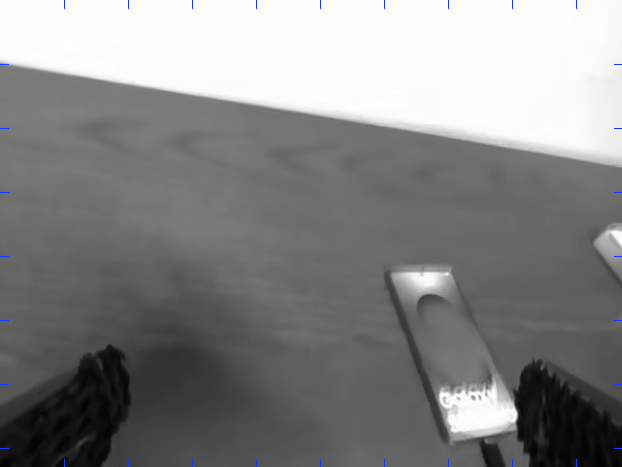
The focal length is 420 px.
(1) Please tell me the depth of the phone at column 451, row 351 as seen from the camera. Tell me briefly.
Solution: Close to 14.3 inches.
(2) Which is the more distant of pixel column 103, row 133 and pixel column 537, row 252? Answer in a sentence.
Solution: Pixel column 537, row 252 lies farther out.
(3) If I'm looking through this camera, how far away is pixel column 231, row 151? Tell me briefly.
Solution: Roughly 18.7 inches from the viewpoint.
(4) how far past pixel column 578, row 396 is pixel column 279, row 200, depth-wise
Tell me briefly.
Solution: Around 14.5 inches deeper.
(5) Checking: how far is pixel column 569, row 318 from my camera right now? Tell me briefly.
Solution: Maybe 18.0 inches.
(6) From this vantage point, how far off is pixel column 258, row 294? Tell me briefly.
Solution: 14.2 inches or so.
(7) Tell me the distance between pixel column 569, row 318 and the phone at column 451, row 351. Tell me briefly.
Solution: Looks like 7.5 inches.
